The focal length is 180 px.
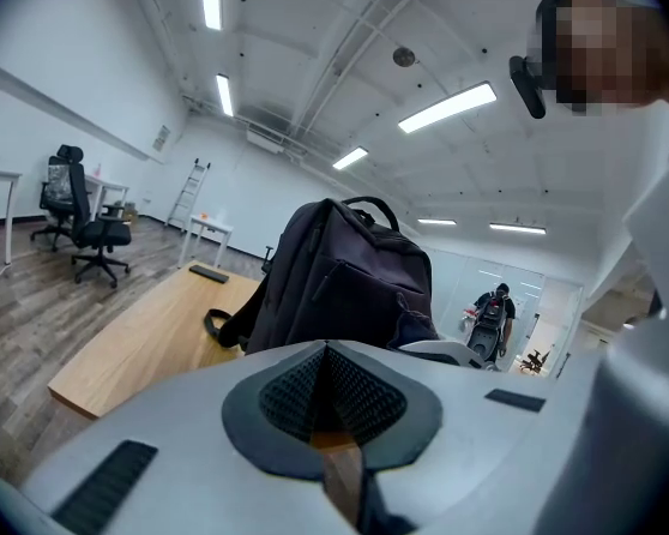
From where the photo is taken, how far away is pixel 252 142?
371.2 centimetres

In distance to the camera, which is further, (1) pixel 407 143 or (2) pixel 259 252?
(2) pixel 259 252

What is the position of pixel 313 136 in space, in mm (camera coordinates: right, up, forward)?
(-497, 3277, 3857)

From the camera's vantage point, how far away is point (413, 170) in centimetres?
410.8

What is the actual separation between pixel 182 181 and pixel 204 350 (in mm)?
5170

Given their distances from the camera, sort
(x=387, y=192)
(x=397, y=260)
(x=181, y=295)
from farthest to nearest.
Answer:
(x=387, y=192) → (x=181, y=295) → (x=397, y=260)

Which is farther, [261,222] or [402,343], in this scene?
[261,222]

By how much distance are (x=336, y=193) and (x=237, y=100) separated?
139.75 inches

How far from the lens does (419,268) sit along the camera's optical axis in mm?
343

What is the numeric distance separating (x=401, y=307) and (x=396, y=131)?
401.1cm

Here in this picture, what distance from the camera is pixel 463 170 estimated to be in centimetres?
326.1

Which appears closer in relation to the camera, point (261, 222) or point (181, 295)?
point (181, 295)

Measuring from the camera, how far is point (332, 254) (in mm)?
232

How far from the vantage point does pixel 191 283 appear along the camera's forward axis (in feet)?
1.816

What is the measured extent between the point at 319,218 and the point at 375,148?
4.540m

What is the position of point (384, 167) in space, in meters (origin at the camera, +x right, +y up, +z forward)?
(1.375, 2.691, 4.424)

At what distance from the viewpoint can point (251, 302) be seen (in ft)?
1.278

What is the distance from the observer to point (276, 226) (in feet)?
15.222

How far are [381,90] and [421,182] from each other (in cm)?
294.3

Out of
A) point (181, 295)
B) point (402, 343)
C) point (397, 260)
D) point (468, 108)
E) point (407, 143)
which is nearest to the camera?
point (402, 343)

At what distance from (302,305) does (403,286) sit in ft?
0.553

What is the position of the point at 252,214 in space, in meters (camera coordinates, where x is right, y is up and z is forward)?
(-2.133, 1.375, 4.320)

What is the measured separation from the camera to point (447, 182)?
3.954 metres
